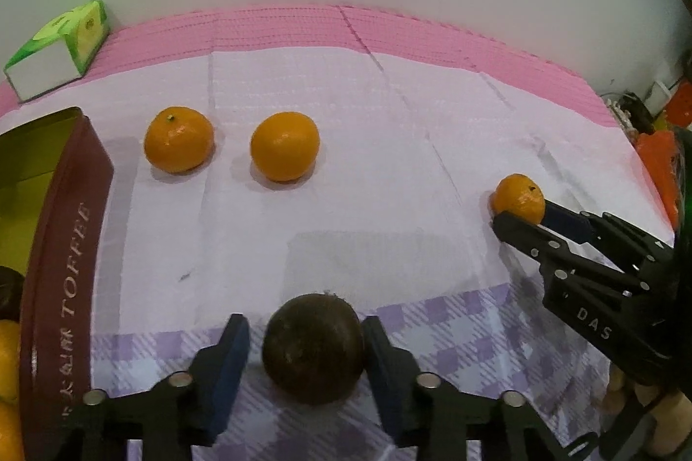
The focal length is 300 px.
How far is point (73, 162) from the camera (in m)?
0.11
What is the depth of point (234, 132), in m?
0.18
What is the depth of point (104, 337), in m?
0.12
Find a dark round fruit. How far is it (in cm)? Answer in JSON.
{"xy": [314, 344], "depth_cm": 9.9}
